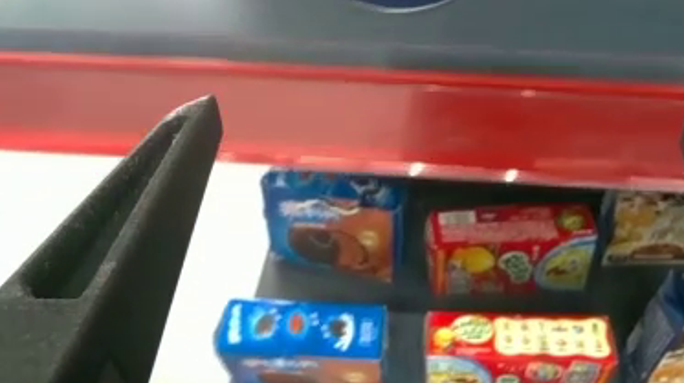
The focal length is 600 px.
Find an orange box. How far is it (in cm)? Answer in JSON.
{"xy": [503, 358], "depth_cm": 47.7}
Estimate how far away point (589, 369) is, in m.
0.48
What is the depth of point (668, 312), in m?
0.45
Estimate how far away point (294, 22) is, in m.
0.24
